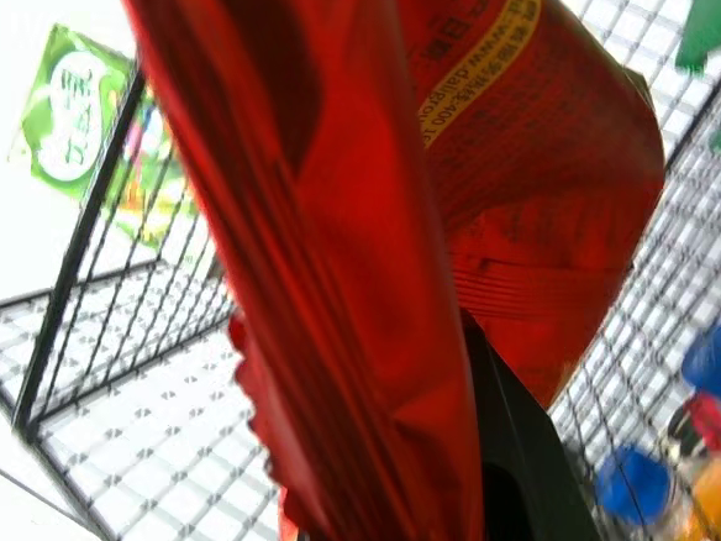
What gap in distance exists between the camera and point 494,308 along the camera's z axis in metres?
0.107

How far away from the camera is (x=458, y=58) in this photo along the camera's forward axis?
6.9 centimetres

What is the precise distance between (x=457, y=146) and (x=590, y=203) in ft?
0.132

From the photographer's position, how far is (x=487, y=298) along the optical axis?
0.106 meters

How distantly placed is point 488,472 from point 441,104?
2.09 inches

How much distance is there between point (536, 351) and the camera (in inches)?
4.53

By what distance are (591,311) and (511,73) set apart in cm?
6.9

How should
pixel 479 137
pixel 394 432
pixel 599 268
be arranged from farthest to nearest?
pixel 599 268, pixel 479 137, pixel 394 432

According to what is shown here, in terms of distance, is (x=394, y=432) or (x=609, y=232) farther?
(x=609, y=232)

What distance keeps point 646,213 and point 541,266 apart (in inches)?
1.41

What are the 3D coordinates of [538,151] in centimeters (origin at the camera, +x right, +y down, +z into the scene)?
(3.1, -2.1, 8.6)

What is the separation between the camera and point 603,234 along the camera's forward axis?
0.110m

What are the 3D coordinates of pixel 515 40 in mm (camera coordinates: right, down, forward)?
(22, -33, 69)

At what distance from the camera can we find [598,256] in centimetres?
11.1

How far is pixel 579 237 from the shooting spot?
10.6 cm

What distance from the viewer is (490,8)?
6.5 cm

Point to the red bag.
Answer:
(379, 219)

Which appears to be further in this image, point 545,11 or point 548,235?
point 548,235
